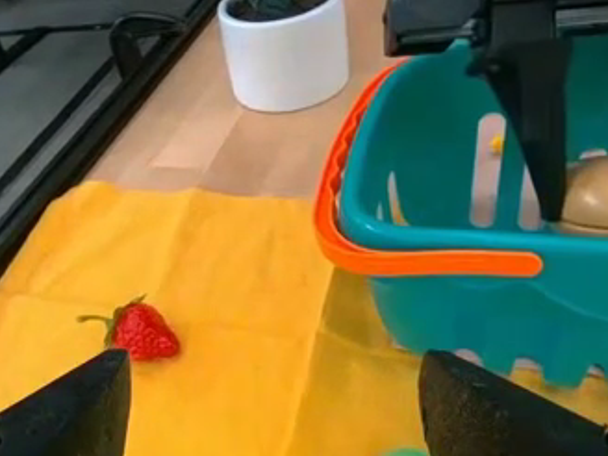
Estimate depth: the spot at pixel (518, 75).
I'd estimate 24.4 centimetres.
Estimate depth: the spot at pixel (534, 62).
I'd estimate 24.2 centimetres.
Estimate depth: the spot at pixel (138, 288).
I'd estimate 34.3 centimetres.
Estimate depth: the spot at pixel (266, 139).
I'd estimate 45.5 centimetres.
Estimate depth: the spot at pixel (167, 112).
I'd estimate 50.5 centimetres.
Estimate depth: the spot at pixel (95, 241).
I'd estimate 38.1 centimetres.
